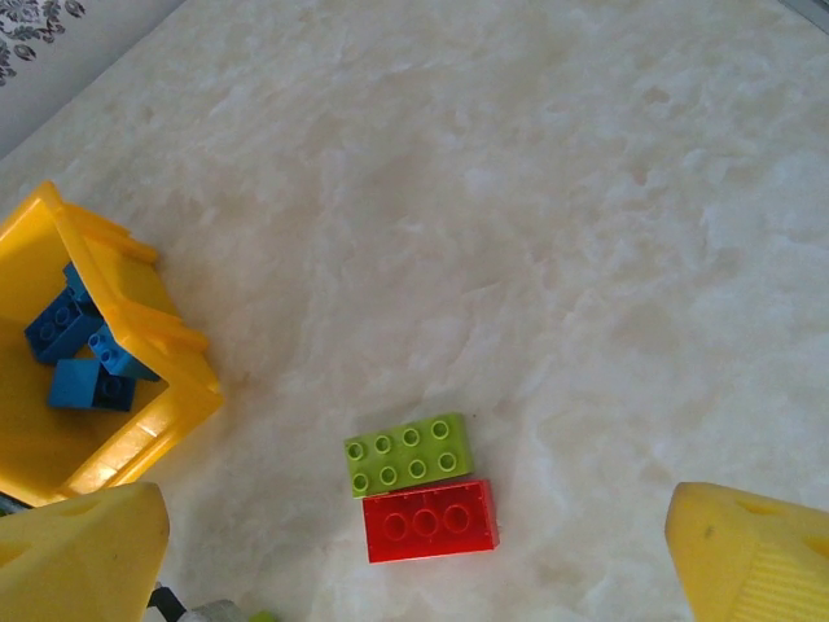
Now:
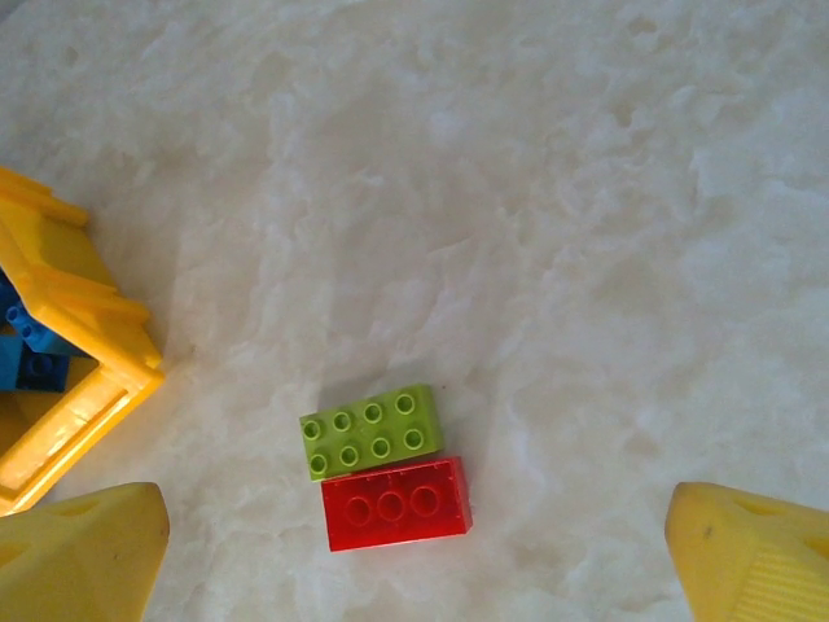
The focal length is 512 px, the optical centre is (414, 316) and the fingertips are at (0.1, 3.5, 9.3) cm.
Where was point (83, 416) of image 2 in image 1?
[152, 433]
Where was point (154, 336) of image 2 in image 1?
[213, 363]
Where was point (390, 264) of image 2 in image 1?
[427, 303]
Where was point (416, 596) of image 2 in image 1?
[445, 610]
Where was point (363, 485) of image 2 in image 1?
[400, 502]
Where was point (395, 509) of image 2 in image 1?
[429, 525]
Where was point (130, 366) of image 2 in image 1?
[193, 389]
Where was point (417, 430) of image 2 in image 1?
[451, 454]
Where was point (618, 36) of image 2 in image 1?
[635, 105]
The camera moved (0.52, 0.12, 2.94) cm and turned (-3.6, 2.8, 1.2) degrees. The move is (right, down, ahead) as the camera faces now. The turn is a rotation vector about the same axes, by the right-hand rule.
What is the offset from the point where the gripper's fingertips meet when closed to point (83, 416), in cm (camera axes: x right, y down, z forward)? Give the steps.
Same point in image 1: (152, 433)
Lens distortion: small
Without the rotation = (152, 433) rotated by (3.6, -2.8, -1.2) degrees = (125, 408)
Parallax in x = 125 - 83 = 42 px
Pixels from centre = 125 - 414 = -289 px
Depth = (focal length * move right - pixels from centre * move ahead) / parallax = (512 * 0.52 - (-289) * 2.94) / 42 = (266.24 - (-849.66)) / 42 = 1115.9 / 42 = 26.6 cm
Right of the camera: about -17.4 cm
Down from the camera: about 5.3 cm
From the fingertips = (right, down, depth) - fingertips = (-17.4, 5.3, 26.6) - (0.1, 3.5, 9.3) = (-17.5, 1.8, 17.3) cm
Is that point where the fingertips would close? no
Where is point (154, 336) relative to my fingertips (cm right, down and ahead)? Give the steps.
Same point in image 1: (213, 363)
Lens distortion: small
Without the rotation = (213, 363) rotated by (3.6, -2.8, -1.2) degrees = (185, 336)
Parallax in x = 185 - 154 = 31 px
Pixels from centre = 185 - 414 = -229 px
Depth = (focal length * move right - pixels from centre * move ahead) / parallax = (512 * 0.52 - (-229) * 2.94) / 31 = (266.24 - (-673.26)) / 31 = 939.5 / 31 = 30.3 cm
Right of the camera = (x - centre x) * depth / focal length = (154 - 414) * 30.3 / 512 = -15.4 cm
Down from the camera = (y - centre y) * depth / focal length = (336 - 316) * 30.3 / 512 = 1.2 cm
From the fingertips = (right, down, depth) - fingertips = (-15.4, 1.2, 30.3) - (0.1, 3.5, 9.3) = (-15.5, -2.3, 21.0) cm
Is that point where the fingertips would close? no
